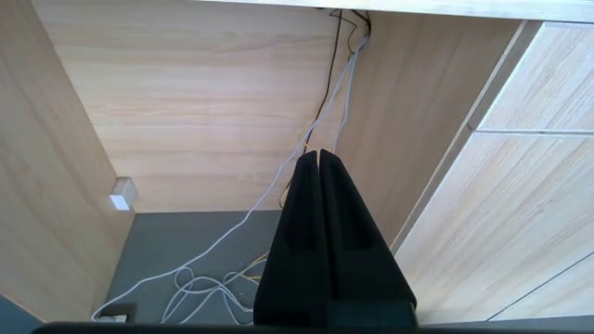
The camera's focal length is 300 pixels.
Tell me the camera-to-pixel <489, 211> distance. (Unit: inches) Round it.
~20 inches
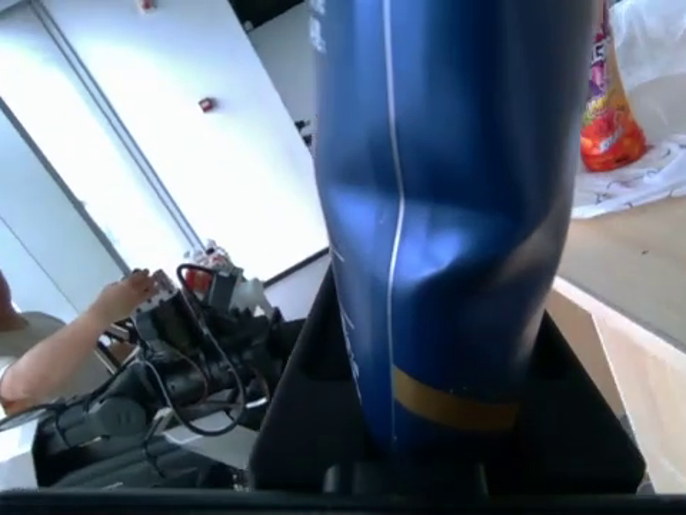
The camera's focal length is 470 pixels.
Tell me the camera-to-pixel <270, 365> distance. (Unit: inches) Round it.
~21 inches
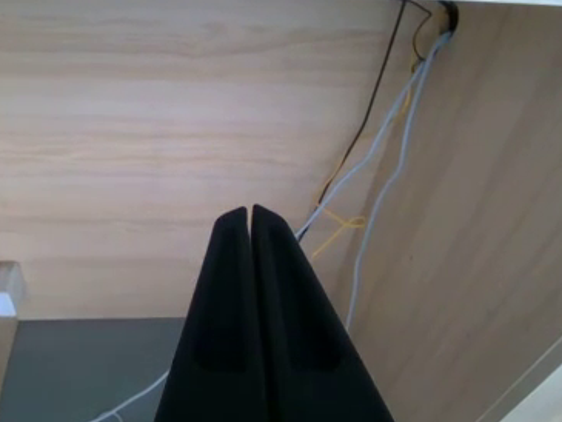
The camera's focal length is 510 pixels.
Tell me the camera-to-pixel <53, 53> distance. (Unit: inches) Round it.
~28 inches
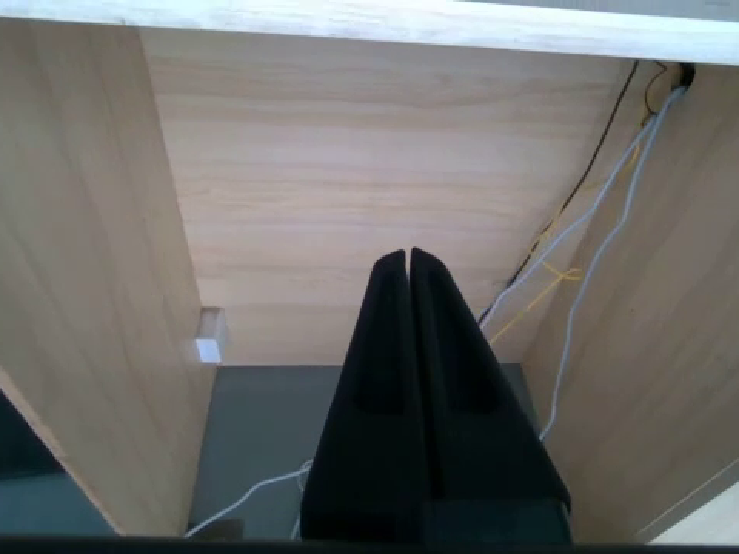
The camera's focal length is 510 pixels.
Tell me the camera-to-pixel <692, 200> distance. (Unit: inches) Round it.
~27 inches
